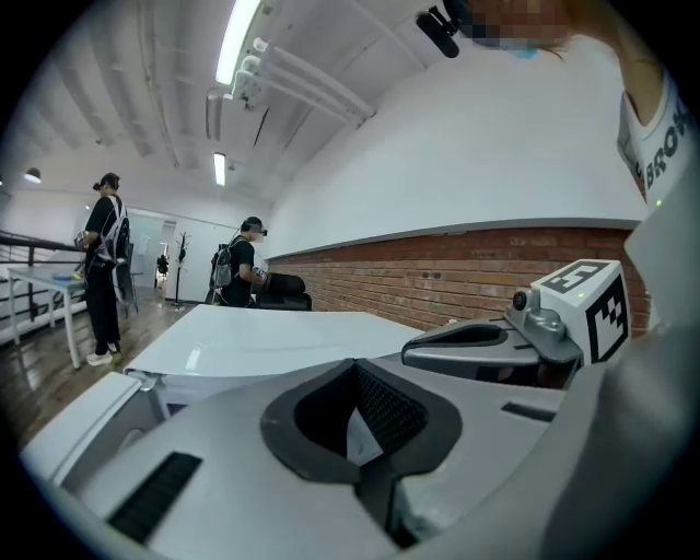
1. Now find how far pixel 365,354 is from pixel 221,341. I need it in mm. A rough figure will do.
169 mm
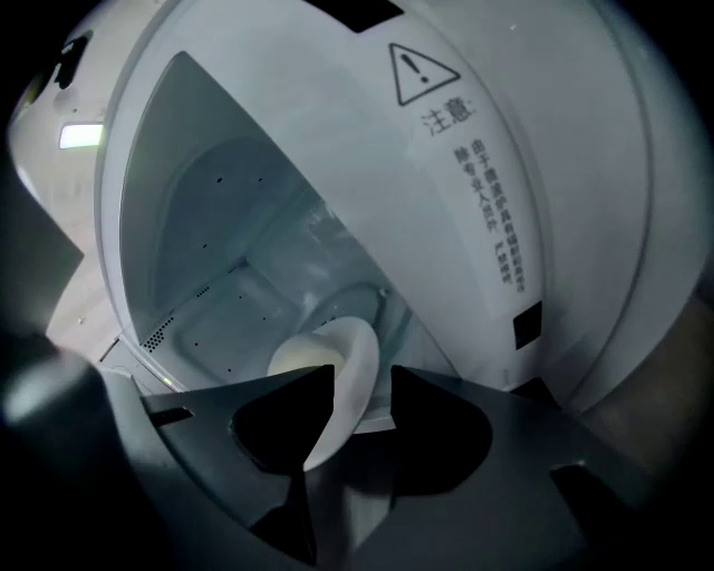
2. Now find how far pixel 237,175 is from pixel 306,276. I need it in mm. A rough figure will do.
241 mm
